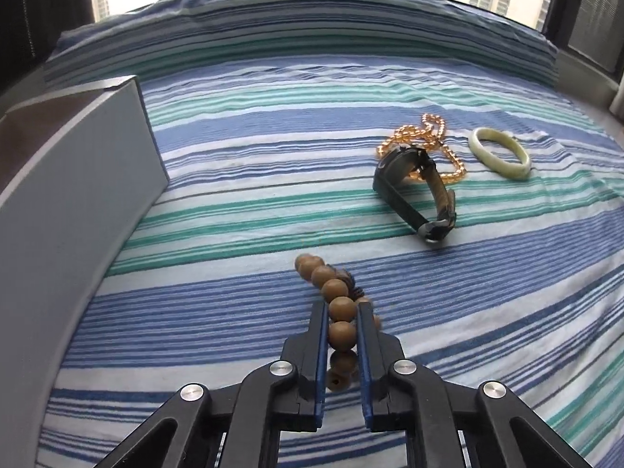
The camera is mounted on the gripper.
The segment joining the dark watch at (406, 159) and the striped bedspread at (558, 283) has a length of 158 millimetres.
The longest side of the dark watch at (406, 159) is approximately 69 millimetres.
